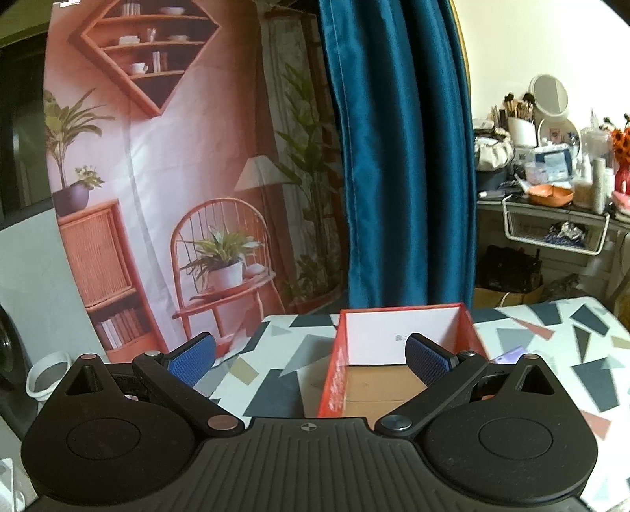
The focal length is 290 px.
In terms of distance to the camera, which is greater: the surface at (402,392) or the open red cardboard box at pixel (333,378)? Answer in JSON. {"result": "surface at (402,392)"}
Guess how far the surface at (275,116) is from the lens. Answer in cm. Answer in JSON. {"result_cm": 113.5}
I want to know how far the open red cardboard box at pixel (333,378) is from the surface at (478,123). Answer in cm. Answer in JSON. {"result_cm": 94.6}
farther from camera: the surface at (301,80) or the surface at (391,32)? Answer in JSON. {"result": "surface at (301,80)"}
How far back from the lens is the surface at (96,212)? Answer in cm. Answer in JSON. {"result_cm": 72.0}
